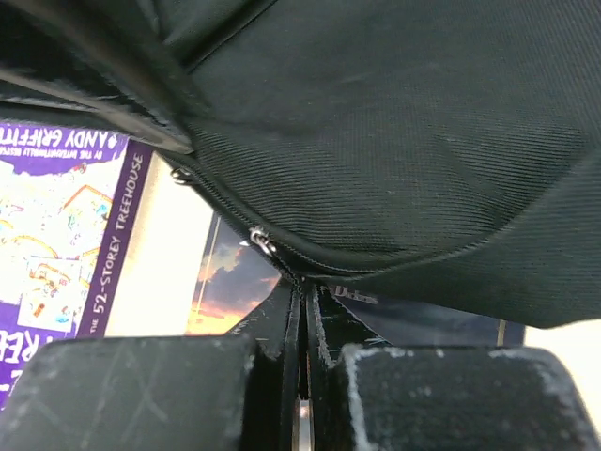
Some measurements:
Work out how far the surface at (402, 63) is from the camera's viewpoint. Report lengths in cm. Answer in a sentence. From the viewpoint of this photo, the surface at (402, 63) is 13.7 centimetres away.
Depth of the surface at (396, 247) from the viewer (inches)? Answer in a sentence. The distance between the lens and the surface at (396, 247) is 4.1 inches.
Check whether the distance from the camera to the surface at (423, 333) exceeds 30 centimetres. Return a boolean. false
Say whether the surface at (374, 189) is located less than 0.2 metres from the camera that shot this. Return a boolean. true
